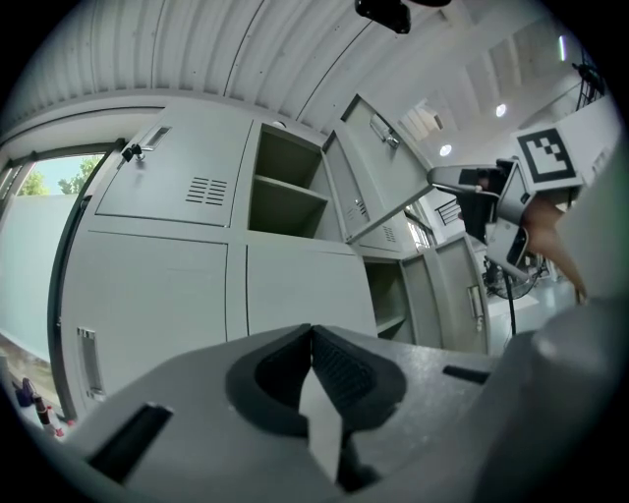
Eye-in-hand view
- Which of the two, the point at [191, 154] or the point at [181, 222], is further from the camera?
- That's the point at [191, 154].
- Between the point at [288, 123] and the point at [181, 222], how far is it?
- Just about 58 inches.
- is the camera less than 400 inches away from the point at [440, 235]
Answer yes or no.
- Yes.
